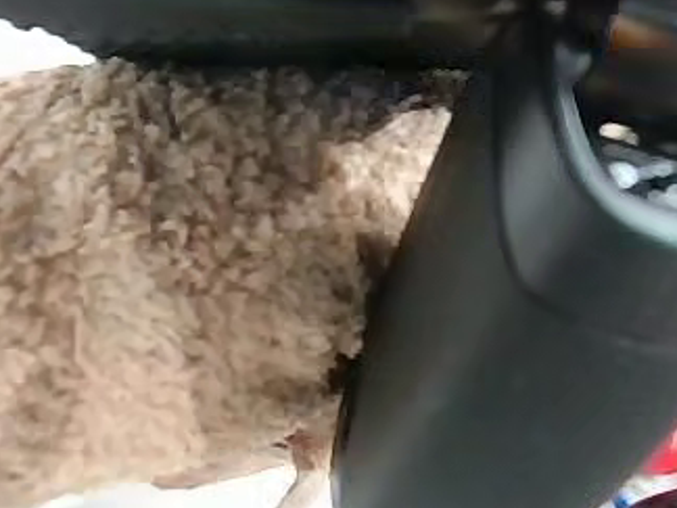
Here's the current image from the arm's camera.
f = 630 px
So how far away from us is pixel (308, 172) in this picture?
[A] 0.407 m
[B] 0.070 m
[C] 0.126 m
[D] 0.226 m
B
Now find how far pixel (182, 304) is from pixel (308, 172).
0.021 m.
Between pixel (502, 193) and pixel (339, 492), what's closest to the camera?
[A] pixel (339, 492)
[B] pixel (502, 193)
B
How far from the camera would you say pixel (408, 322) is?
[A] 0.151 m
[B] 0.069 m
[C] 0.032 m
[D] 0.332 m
B
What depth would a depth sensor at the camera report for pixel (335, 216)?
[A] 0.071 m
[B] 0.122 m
A
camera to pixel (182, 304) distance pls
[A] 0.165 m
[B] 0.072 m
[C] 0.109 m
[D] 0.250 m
B
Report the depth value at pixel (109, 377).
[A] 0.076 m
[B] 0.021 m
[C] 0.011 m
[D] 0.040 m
A
